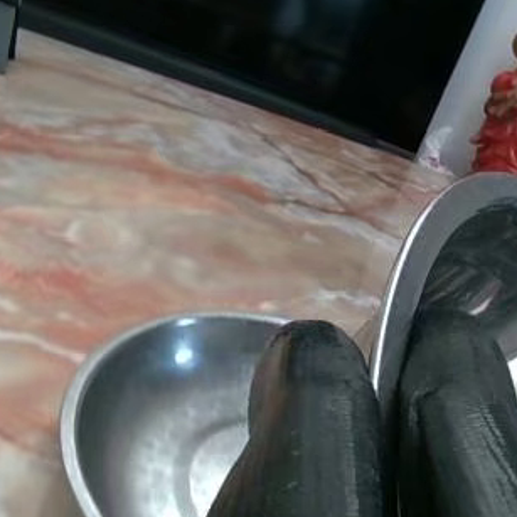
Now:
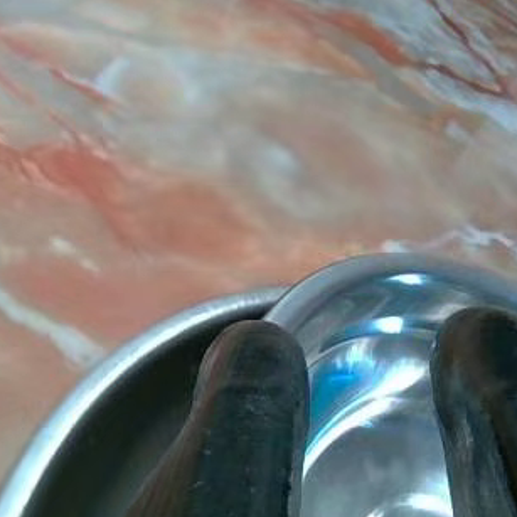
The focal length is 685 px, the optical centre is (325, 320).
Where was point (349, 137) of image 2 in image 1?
[232, 249]
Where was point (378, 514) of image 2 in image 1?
hidden
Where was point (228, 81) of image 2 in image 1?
[146, 225]
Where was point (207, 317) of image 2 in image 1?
[153, 325]
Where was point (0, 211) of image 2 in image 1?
[26, 302]
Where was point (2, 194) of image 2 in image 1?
[25, 294]
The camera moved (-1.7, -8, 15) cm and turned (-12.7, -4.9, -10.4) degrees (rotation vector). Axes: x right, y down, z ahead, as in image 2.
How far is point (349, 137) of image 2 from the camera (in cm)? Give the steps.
Match in image 1: (232, 249)
Lens distortion: small
Without the rotation = (232, 249) rotated by (12.7, 4.9, 10.4) degrees = (317, 80)
Disparity in y = 80 - 137 = -57 px
Pixels from centre = 80 - 320 = -240 px
Depth = (focal length × move down - pixels from centre × move ahead) / disparity = (685 × (-8) - (-240) × 15) / (-57) = (-5480 - (-3600)) / (-57) = -1880 / (-57) = 33.0 cm
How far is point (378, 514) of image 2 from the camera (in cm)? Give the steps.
Match in image 1: hidden, so can't triangulate
Estimated depth ≈ 16.3 cm
